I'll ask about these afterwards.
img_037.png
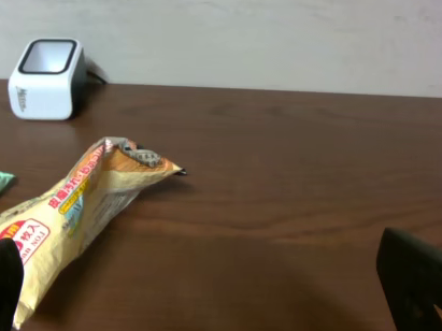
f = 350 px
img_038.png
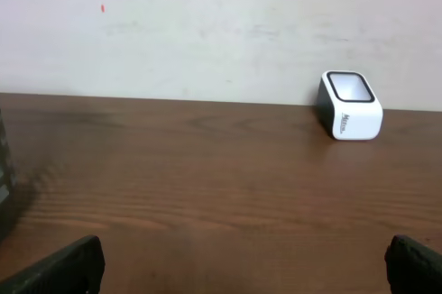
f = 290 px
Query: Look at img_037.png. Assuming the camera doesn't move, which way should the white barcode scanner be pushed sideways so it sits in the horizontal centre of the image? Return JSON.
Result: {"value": "right"}
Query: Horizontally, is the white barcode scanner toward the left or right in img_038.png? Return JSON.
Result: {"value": "right"}
